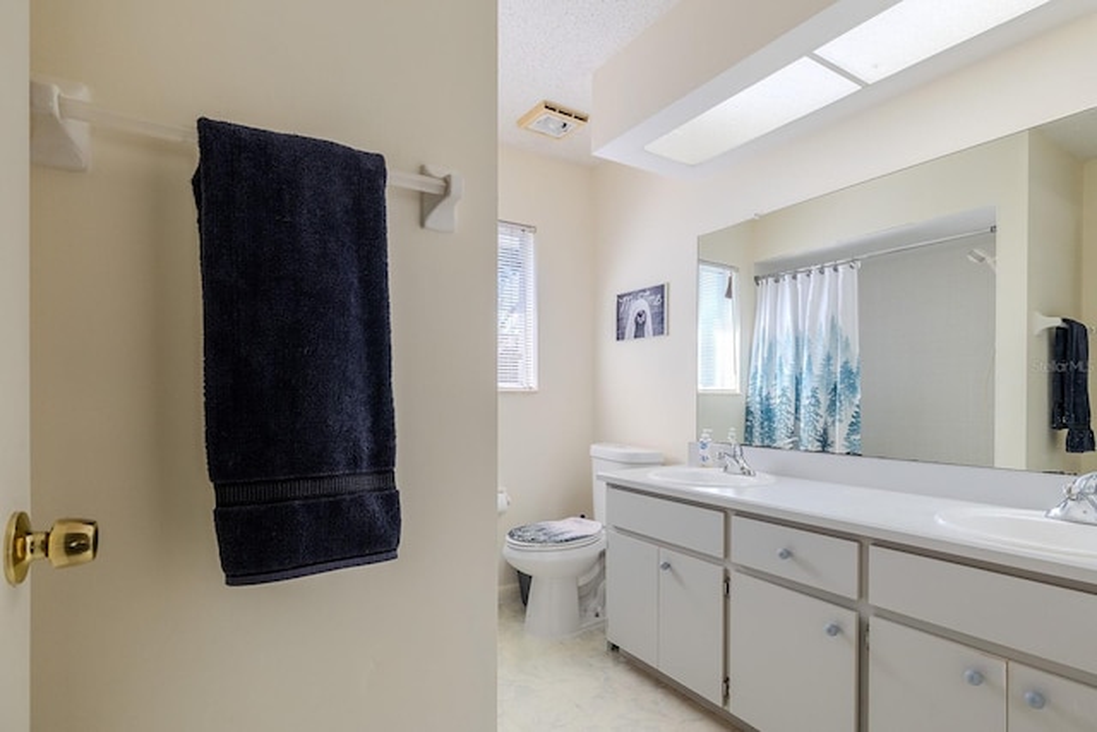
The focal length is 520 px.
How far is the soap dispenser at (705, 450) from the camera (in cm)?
243.8
